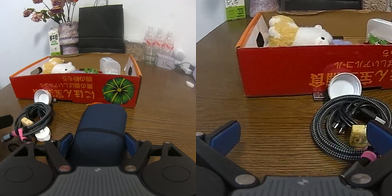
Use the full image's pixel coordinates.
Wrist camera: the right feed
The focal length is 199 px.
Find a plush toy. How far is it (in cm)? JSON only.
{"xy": [297, 33], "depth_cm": 35.6}
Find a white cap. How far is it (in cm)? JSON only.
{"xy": [344, 85], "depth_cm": 24.6}
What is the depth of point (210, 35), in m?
0.528
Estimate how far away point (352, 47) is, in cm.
23.2
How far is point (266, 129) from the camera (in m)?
0.212
